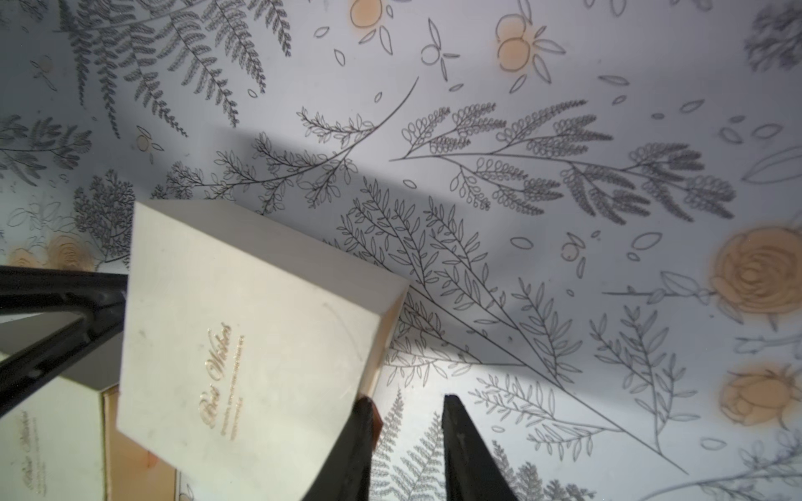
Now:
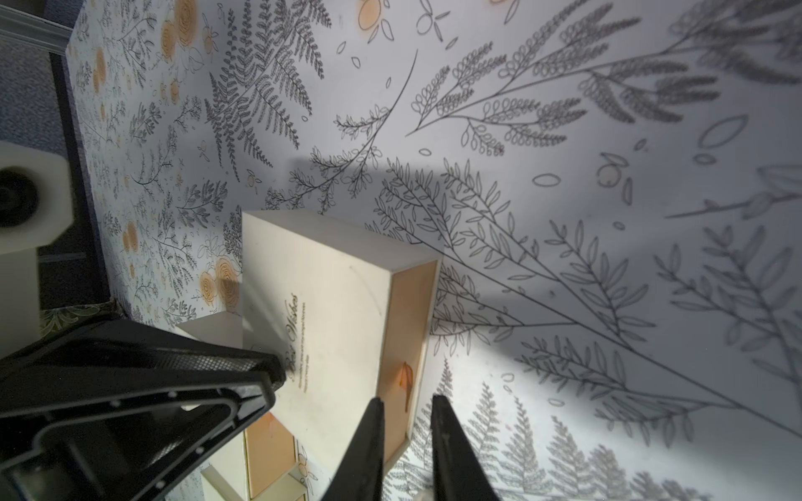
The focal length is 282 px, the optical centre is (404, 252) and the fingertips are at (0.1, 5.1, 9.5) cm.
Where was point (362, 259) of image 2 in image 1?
[345, 297]
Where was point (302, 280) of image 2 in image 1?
[242, 309]
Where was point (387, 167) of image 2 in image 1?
[361, 186]
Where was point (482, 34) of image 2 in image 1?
[487, 92]
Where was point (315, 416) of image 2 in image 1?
[248, 467]
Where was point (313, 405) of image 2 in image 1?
[245, 455]
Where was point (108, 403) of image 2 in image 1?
out of view
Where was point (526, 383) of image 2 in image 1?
[475, 413]
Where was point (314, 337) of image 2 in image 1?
[255, 378]
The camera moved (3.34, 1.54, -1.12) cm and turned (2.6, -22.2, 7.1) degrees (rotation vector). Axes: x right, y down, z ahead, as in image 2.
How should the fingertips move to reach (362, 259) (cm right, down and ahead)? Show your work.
Same point in image 1: (345, 297)
Lens distortion: small
Corrected for the turn = (345, 297) rotated by (-2.6, 22.2, -7.1) degrees = (462, 310)
Shift in x = 462 - 362 = 100 px
Pixels from centre = 462 - 404 = 58 px
Depth = (focal length * move right - pixels from centre * move ahead) / shift = (282 * 3.34 - 58 * (-1.12)) / 100 = (941.88 - (-64.96)) / 100 = 1006.84 / 100 = 10.1 cm
Right of the camera = (x - centre x) * depth / focal length = (362 - 404) * 10.1 / 282 = -1.5 cm
Down from the camera = (y - centre y) * depth / focal length = (259 - 252) * 10.1 / 282 = 0.3 cm
Offset = (right, down, depth) - fingertips = (-1.5, 0.3, 10.1) - (0.1, 5.1, 9.5) = (-1.6, -4.8, 0.6) cm
Is that point where the fingertips would close? no
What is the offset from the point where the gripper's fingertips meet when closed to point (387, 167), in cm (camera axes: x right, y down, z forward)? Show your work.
Same point in image 1: (361, 186)
Lens distortion: small
Corrected for the turn = (361, 186) rotated by (-2.6, 22.2, -7.1) degrees = (464, 198)
Shift in x = 464 - 387 = 77 px
Pixels from centre = 464 - 404 = 60 px
Depth = (focal length * move right - pixels from centre * move ahead) / shift = (282 * 3.34 - 60 * (-1.12)) / 77 = (941.88 - (-67.2)) / 77 = 1009.08 / 77 = 13.1 cm
Right of the camera ≈ -0.8 cm
Down from the camera ≈ -3.7 cm
Offset = (right, down, depth) - fingertips = (-0.8, -3.7, 13.1) - (0.1, 5.1, 9.5) = (-0.9, -8.8, 3.6) cm
Is that point where the fingertips would close? no
